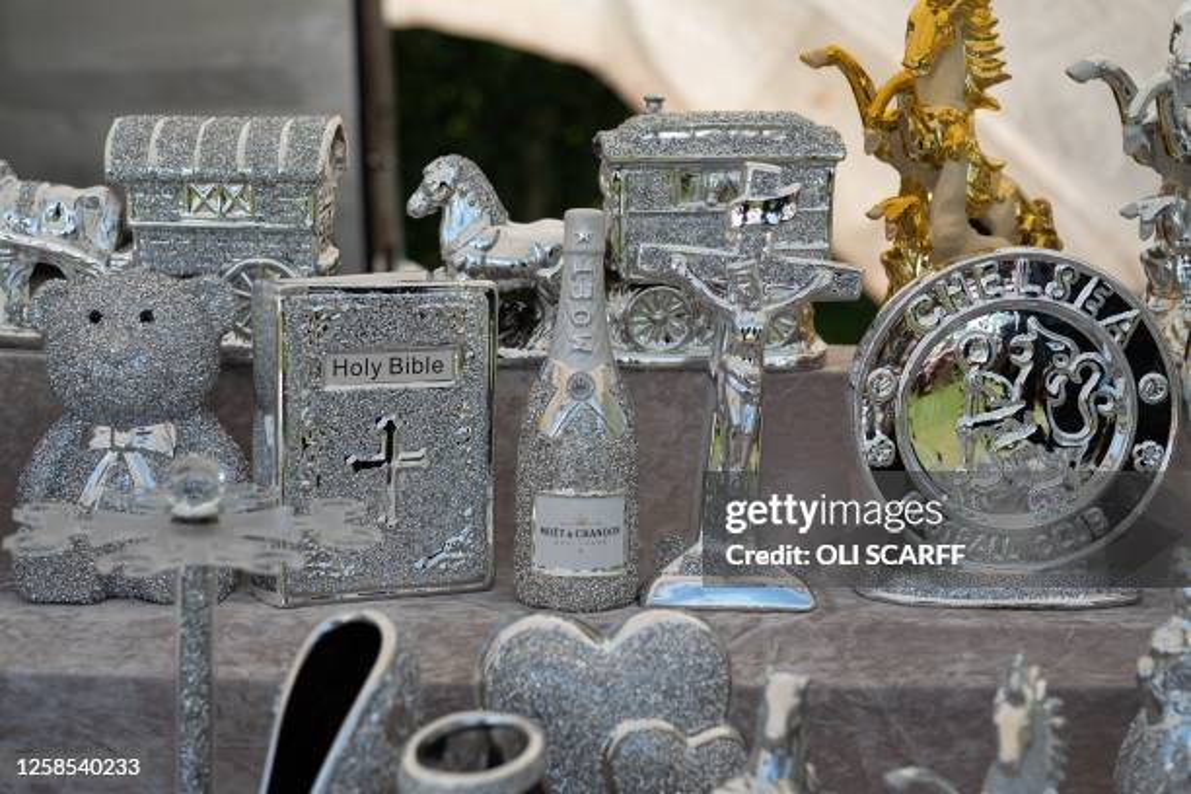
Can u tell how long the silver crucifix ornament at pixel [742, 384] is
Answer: Roughly 1.1 ft
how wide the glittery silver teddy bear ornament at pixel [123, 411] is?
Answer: Roughly 0.5 ft
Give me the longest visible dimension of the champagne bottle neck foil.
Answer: Roughly 0.6 ft
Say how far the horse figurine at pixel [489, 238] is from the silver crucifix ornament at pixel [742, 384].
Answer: Roughly 0.8 ft
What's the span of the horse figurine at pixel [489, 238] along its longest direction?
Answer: Roughly 0.5 ft
